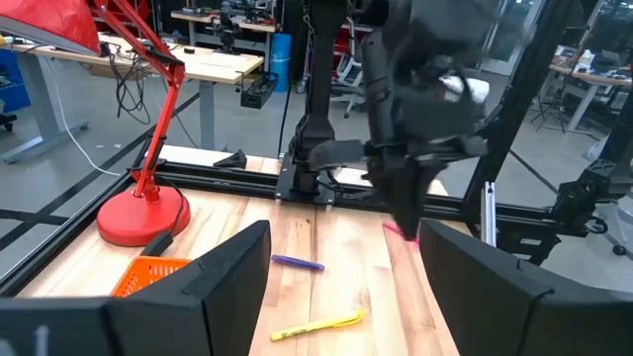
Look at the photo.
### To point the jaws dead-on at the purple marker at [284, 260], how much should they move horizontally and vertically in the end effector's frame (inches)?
2.7 inches to the left, 9.8 inches down

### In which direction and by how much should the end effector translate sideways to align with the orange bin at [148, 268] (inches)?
9.4 inches to the left

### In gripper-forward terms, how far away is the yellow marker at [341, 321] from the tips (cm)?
25.4 centimeters

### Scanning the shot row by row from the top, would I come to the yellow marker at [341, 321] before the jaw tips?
no

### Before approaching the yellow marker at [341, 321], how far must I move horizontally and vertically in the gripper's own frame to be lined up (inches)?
0.8 inches to the right, 11.0 inches down

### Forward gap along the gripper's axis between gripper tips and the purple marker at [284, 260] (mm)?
356 millimeters

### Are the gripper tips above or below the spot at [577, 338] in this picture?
above

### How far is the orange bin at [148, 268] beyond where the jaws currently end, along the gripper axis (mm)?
264 millimeters

